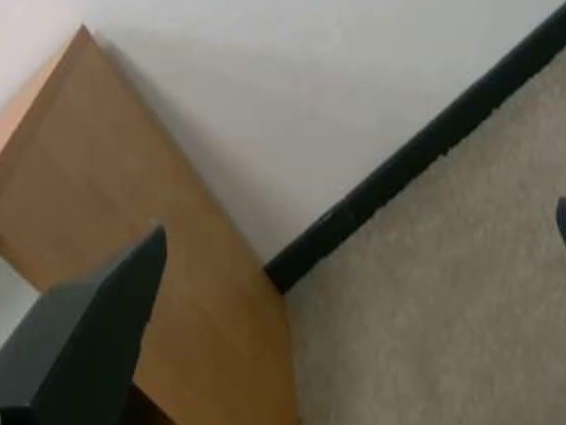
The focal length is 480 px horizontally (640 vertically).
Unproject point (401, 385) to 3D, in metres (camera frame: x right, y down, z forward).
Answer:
(0.154, 0.167, 0.618)

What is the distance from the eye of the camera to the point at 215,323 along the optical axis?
1.974 ft

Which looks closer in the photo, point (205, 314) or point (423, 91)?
point (205, 314)

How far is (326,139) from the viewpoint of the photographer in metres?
0.753

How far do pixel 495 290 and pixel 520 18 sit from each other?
1.085ft

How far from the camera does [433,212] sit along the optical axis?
738mm

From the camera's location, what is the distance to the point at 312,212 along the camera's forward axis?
80.7 centimetres

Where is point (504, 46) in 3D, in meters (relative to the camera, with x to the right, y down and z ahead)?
(0.349, -0.195, 0.721)

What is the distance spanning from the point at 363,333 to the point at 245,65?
33.6cm

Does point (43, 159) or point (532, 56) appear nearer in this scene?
point (43, 159)

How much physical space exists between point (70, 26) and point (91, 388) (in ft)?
2.079

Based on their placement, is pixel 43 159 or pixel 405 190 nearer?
pixel 43 159

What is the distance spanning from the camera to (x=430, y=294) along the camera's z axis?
666 millimetres

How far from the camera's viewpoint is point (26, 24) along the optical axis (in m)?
0.636

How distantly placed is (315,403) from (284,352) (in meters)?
0.088

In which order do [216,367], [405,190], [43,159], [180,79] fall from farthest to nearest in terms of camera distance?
[405,190]
[180,79]
[216,367]
[43,159]

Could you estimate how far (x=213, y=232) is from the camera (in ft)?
2.330

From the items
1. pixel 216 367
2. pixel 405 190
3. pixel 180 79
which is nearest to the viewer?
pixel 216 367

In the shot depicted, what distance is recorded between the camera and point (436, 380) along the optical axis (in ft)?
1.938

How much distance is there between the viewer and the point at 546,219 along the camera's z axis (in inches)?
23.85

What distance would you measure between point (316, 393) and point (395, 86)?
1.189 feet

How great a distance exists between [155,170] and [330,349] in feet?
1.044

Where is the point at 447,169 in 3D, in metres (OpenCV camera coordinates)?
(0.268, -0.052, 0.765)
